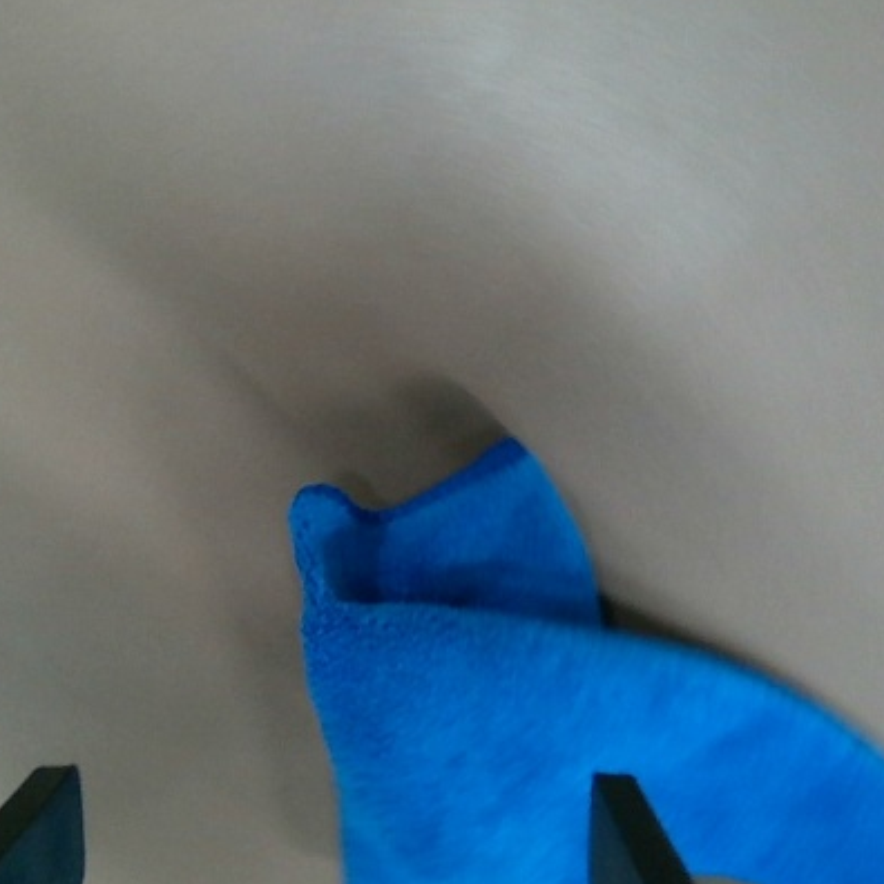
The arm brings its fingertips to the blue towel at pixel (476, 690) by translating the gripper 3.0 centimetres to the right, 0.0 centimetres up and 5.1 centimetres forward.
